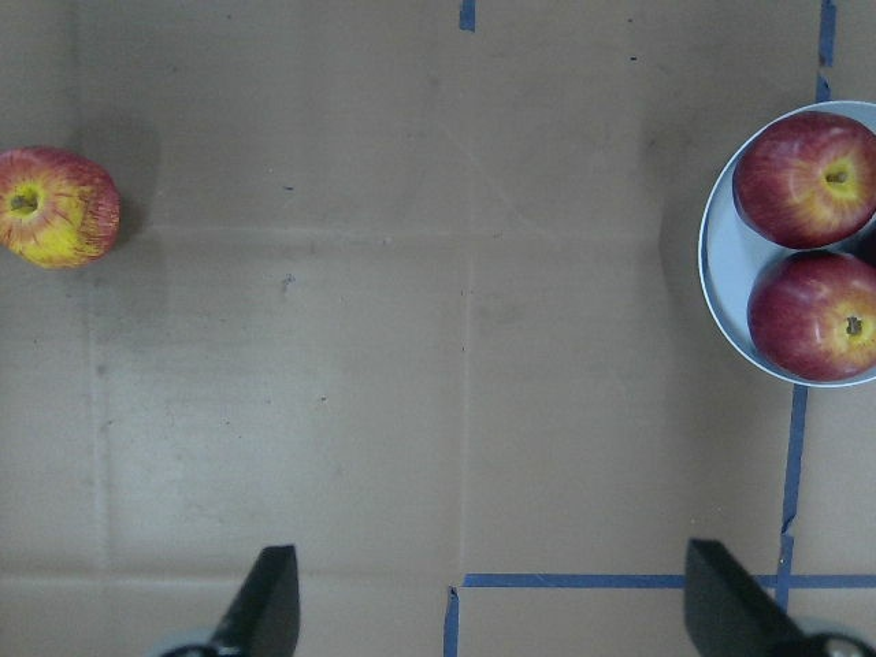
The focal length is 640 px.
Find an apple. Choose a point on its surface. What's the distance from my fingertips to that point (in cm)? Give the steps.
Where the fingertips would meet: pixel (488, 559), depth: about 16.0 cm
Apple: pixel (59, 197), depth: about 35.1 cm
Ahead = object depth - fingertip depth = 35.1 - 16.0 = 19.1 cm
Right of the fingertips: about -22.3 cm
Down from the fingertips: about -13.1 cm
Total distance = sqrt(ahead^2 + right^2 + down^2) = sqrt(19.1^2 + (-22.3)^2 + (-13.1)^2) = 32.2 cm
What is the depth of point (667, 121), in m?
0.414
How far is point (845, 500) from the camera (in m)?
0.446
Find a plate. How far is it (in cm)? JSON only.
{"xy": [734, 253], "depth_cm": 41.8}
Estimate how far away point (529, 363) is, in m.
0.430
